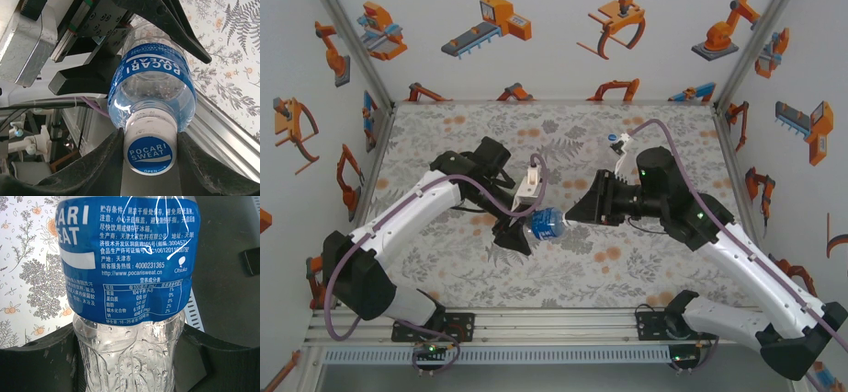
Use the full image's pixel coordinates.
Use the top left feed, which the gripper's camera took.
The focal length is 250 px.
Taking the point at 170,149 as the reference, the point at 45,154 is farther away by 132.7 cm.
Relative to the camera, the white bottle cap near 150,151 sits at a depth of 13.3 cm.
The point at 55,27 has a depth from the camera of 14.9 cm.
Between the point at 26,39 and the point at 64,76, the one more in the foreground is the point at 26,39.
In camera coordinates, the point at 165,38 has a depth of 21.2 cm.
